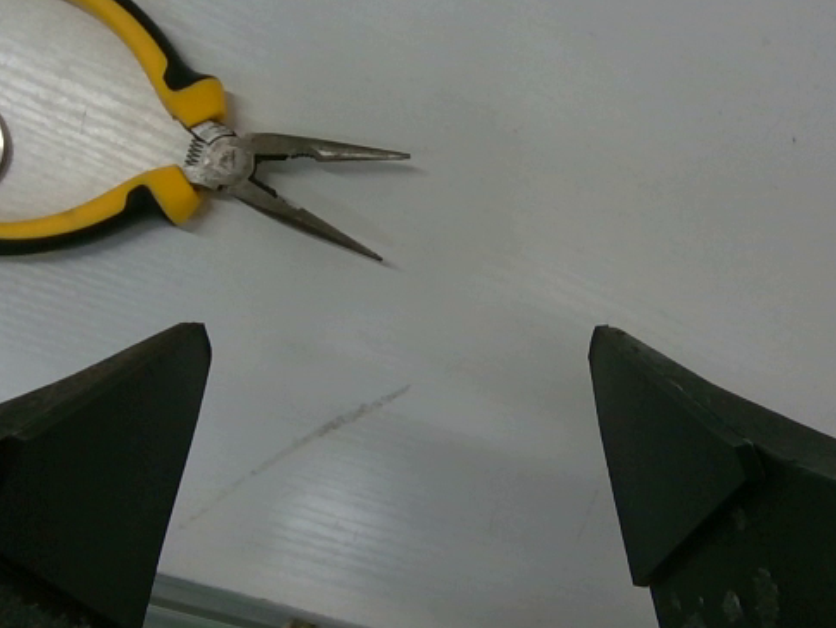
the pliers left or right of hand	left
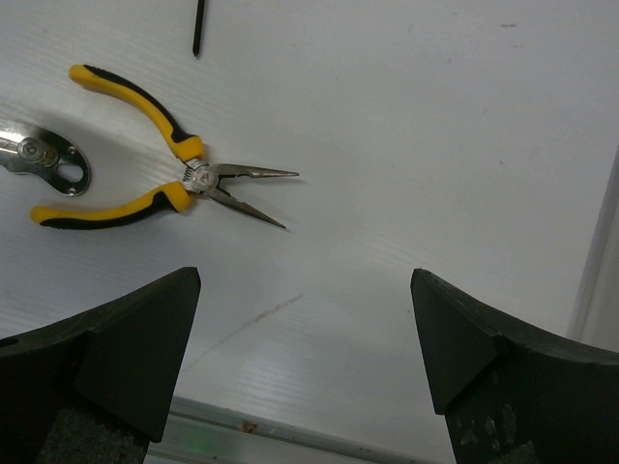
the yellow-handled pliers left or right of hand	left
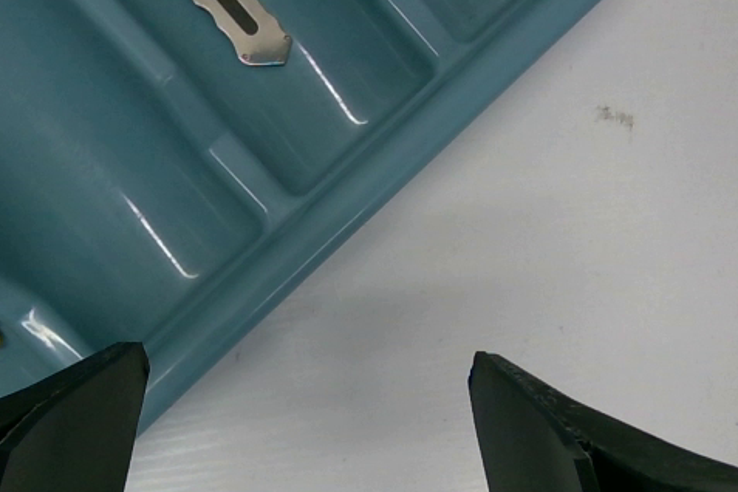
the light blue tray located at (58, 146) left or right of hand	left
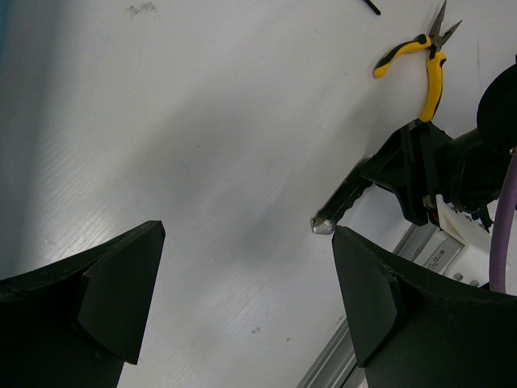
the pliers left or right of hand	right
